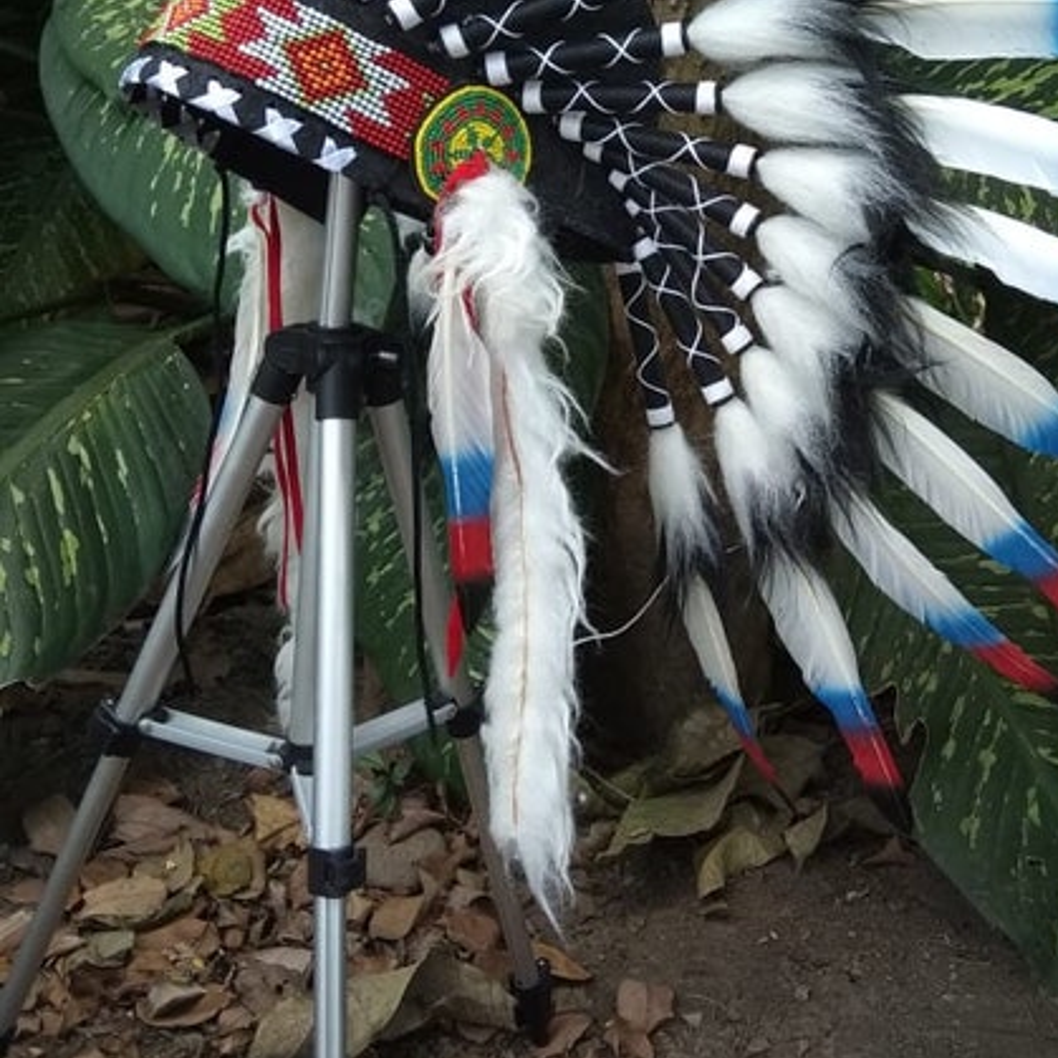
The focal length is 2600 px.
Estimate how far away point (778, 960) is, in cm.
145.9
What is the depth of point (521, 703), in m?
1.095
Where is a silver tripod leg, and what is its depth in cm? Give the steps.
Position in the image: (460, 720)
Edges: (380, 407), (541, 1034)
Size in the image = sqrt((541 - 380)^2 + (1034 - 407)^2) = 647 px
Physical size: about 31.7 cm
Distance from the camera = focal length * physical size / size in the image = 2600 * 31.7 / 647 = 127.4 cm
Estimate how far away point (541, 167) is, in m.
1.104
